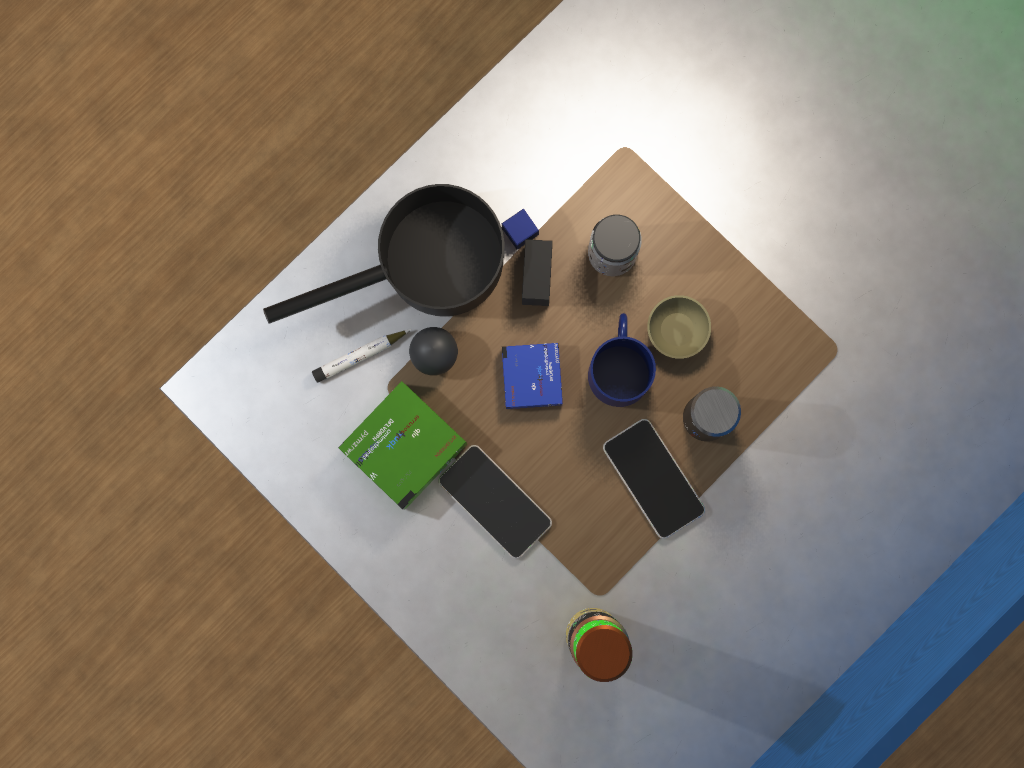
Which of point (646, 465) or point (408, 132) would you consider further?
point (408, 132)

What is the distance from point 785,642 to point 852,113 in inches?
29.28

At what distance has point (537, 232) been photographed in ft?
7.506

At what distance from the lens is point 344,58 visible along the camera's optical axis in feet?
10.412

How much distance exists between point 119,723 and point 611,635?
1.453 meters

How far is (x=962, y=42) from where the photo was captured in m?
2.337

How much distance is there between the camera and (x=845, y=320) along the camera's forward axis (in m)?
2.303

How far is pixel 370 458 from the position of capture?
2.240m

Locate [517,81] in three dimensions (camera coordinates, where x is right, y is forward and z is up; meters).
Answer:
(0.008, 2.338, 0.427)

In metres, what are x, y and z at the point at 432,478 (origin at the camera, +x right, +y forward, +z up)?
(-0.108, 2.251, -0.128)

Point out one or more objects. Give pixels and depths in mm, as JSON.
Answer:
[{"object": "block", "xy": [520, 228], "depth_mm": 2279}]

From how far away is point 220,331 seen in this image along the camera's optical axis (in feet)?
7.580

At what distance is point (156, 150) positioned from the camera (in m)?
3.161

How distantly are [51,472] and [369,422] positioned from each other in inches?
43.29

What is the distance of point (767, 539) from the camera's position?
2.277 meters

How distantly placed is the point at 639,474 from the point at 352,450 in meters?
0.394

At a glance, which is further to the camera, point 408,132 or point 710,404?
point 408,132

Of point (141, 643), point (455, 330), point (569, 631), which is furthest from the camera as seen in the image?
point (141, 643)
